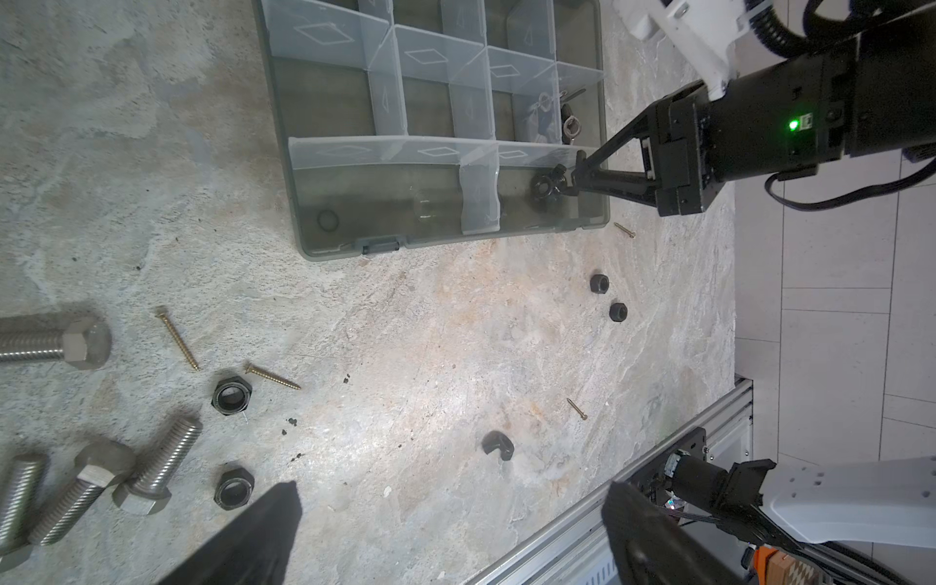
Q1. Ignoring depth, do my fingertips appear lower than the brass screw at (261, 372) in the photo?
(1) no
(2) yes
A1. 2

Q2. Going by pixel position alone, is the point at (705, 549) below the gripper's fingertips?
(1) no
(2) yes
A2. 2

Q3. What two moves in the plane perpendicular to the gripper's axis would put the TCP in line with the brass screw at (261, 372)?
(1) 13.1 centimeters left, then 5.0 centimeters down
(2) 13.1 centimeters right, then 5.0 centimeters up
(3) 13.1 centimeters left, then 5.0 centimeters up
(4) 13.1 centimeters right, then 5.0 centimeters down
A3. 1

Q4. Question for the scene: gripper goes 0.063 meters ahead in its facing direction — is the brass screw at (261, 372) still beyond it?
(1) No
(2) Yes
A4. 2

